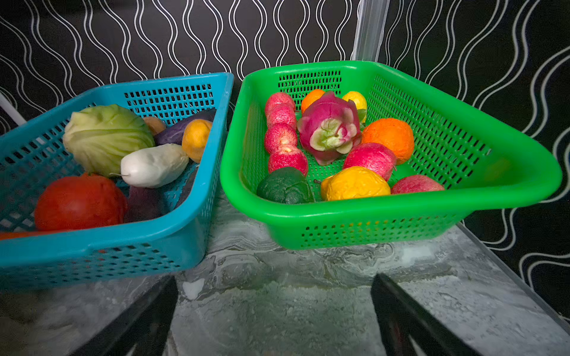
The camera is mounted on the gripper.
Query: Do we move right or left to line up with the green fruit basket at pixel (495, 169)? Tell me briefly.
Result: The answer is right.
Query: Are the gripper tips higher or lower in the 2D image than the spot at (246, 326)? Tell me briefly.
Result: The gripper tips are higher in the 2D image.
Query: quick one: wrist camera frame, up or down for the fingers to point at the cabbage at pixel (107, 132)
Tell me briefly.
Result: That's a move up.
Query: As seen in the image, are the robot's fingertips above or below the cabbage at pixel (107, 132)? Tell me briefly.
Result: In the image, the robot's fingertips are below the cabbage at pixel (107, 132).
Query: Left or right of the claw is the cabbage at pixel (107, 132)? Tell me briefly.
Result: From what I can see, left.
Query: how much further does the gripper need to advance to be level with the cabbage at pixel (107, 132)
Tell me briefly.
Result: Estimated 19.4 centimeters.
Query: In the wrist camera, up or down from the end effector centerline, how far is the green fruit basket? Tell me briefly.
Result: Approximately 0.9 centimeters up.
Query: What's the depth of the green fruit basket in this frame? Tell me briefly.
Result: About 17.9 centimeters.
